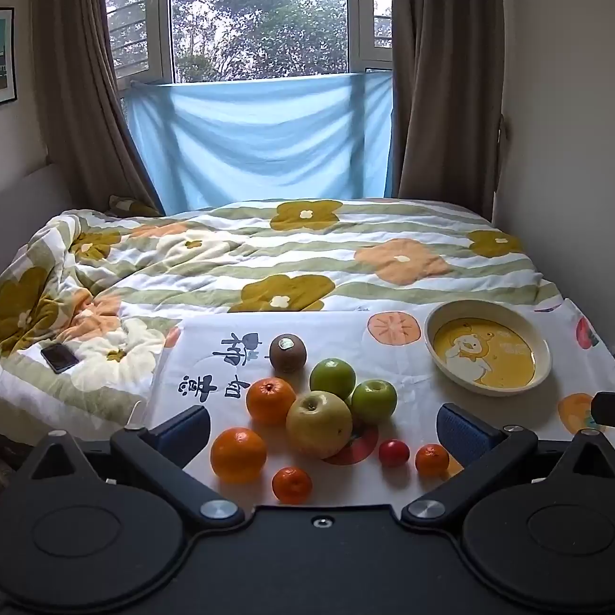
**Question:** Planning a pinch grasp on the kiwi @ (287, 353): how wide is it?
**Answer:** Around 4.8 centimeters across.

**Question:** closer one? the kiwi @ (287, 353) / the phone @ (59, 357)
**Answer:** The kiwi is closest.

**Question:** What's the straight distance from the kiwi @ (287, 353) over to the phone @ (59, 357)?
**Answer:** 72.2 centimeters

